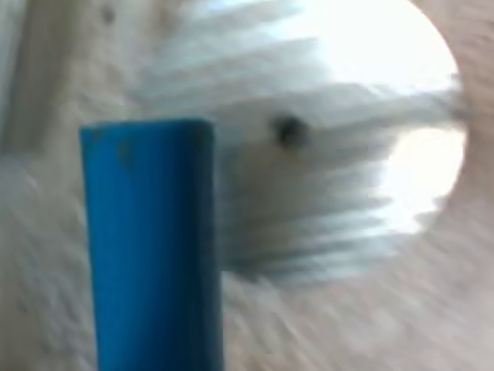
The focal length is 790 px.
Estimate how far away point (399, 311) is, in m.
0.153
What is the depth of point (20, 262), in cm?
16.8
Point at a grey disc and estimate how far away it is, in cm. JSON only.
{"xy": [324, 81], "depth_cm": 11.9}
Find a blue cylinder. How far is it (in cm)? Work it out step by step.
Location: (147, 169)
Opposite edges: (97, 345), (220, 339)
Span in pixels = sqrt((220 - 97)**2 + (345 - 339)**2) = 123 px
Physical span ~ 1.4 cm
Depth = focal length * physical span / span in pixels = 790 * 1.4 / 123 = 9.0 cm
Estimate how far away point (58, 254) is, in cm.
16.5
